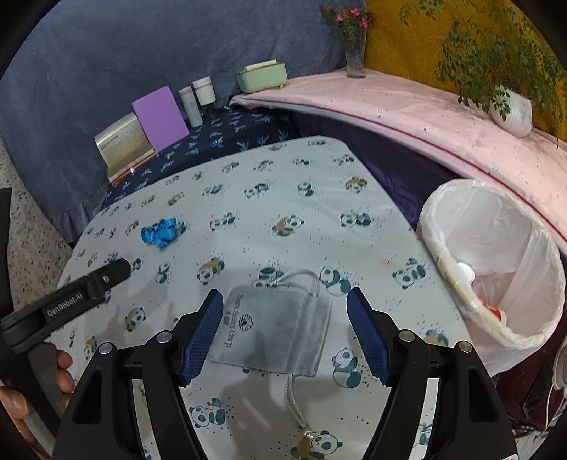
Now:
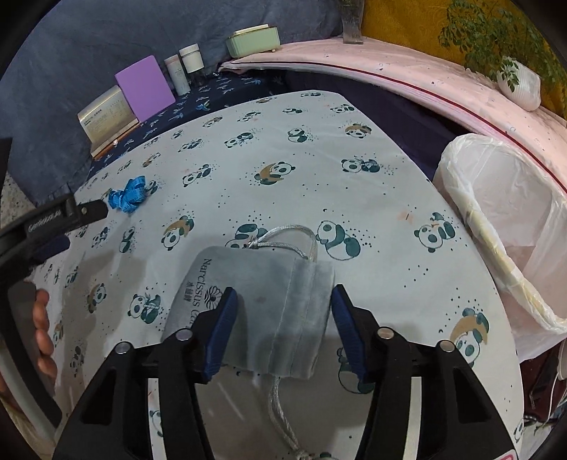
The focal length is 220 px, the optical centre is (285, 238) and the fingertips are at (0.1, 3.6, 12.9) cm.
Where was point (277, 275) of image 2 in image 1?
[291, 306]
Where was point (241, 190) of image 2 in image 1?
[262, 239]
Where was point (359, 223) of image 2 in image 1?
[351, 267]
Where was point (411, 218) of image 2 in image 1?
[391, 263]
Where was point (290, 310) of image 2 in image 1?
[300, 330]
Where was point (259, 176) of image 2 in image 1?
[275, 228]
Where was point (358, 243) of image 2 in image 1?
[349, 283]
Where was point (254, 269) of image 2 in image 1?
[274, 302]
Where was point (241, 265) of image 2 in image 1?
[264, 299]
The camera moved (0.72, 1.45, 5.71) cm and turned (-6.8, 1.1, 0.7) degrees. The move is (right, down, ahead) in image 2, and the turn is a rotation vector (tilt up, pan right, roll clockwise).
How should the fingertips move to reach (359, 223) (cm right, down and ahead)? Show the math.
Same point in image 1: (351, 267)
Lens distortion: too large to triangulate
Estimated depth ≈ 14.5 cm
Right of the camera ≈ 5.1 cm
Down from the camera ≈ -1.0 cm
Offset = (right, down, depth) − fingertips = (5.1, -1.0, 14.5) − (0.1, 3.6, 12.9) = (5.0, -4.6, 1.6) cm
If I closed now, would that point be between the fingertips? no
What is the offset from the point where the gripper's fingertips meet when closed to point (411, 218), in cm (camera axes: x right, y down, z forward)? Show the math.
Same point in image 1: (391, 263)
Lens distortion: too large to triangulate
Estimated depth ≈ 13.9 cm
Right of the camera ≈ 9.1 cm
Down from the camera ≈ -1.4 cm
Offset = (right, down, depth) − fingertips = (9.1, -1.4, 13.9) − (0.1, 3.6, 12.9) = (9.0, -5.0, 1.0) cm
If I closed now, would that point be between the fingertips? no
